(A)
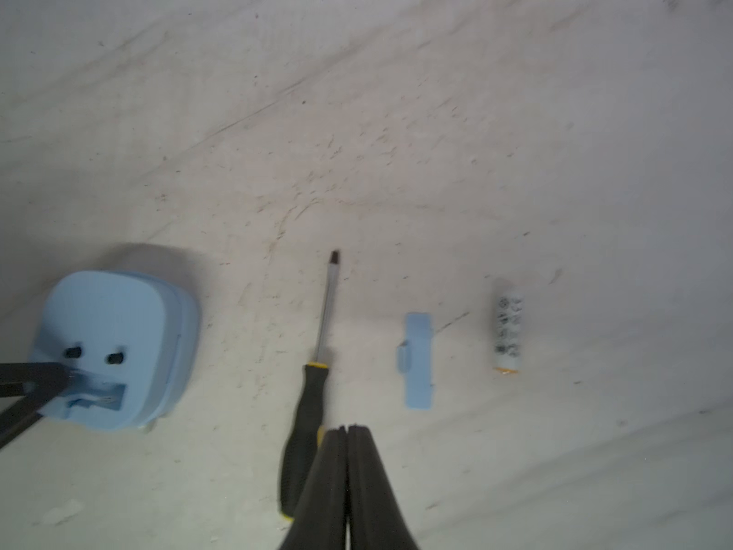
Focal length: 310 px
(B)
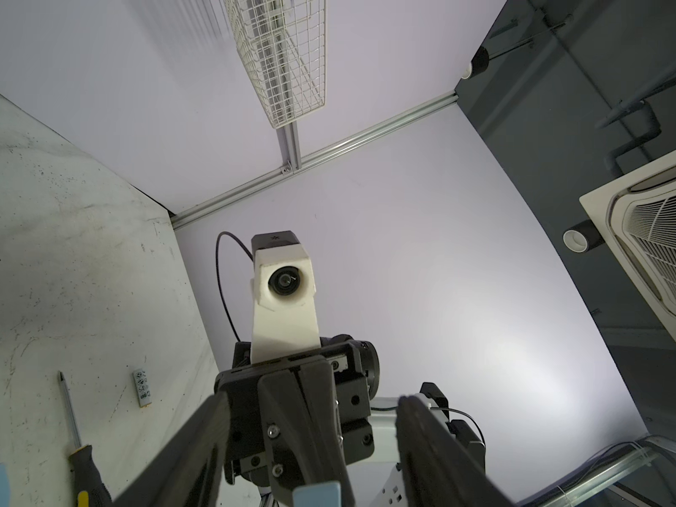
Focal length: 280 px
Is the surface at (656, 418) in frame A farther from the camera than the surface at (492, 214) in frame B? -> no
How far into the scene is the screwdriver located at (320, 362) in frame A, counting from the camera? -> approx. 21.5 centimeters
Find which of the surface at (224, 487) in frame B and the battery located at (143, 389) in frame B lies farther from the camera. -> the surface at (224, 487) in frame B
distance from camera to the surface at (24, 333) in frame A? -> approx. 22.6 centimeters
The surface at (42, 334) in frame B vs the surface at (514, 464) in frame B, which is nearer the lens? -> the surface at (42, 334) in frame B
